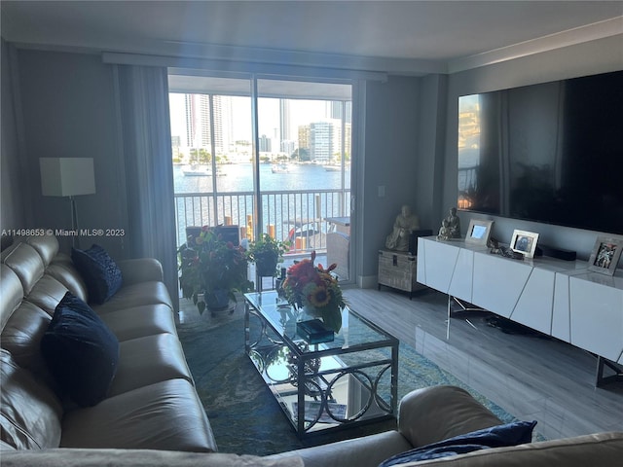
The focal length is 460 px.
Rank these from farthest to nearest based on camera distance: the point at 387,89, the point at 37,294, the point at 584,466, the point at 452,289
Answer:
the point at 387,89 → the point at 452,289 → the point at 37,294 → the point at 584,466

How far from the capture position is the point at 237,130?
454 cm

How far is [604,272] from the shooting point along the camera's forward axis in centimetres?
296

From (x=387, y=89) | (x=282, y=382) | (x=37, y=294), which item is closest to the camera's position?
(x=37, y=294)

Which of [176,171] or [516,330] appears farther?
[176,171]

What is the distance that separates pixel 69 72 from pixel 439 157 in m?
3.49

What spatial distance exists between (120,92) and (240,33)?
1.18m

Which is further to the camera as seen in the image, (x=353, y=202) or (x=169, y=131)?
(x=353, y=202)

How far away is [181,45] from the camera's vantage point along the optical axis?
378cm

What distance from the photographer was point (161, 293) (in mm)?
3273

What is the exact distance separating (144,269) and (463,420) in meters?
2.80

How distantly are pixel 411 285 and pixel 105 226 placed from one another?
9.48 feet

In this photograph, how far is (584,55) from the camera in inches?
129

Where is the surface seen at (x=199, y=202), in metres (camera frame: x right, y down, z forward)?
(-1.27, -0.35, 5.15)

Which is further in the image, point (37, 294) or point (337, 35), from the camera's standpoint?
point (337, 35)

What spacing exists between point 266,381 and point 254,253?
1.20 metres

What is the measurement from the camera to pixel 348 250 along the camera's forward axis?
5.03 meters

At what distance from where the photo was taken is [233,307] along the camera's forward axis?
166 inches

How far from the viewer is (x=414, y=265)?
4.50 m

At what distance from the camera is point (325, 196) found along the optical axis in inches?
228

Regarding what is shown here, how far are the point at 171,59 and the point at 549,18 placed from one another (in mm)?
2866

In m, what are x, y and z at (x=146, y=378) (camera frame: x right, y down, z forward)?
(-0.73, 0.65, 2.03)

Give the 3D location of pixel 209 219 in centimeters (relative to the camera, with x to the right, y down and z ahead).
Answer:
(-118, -16, 530)
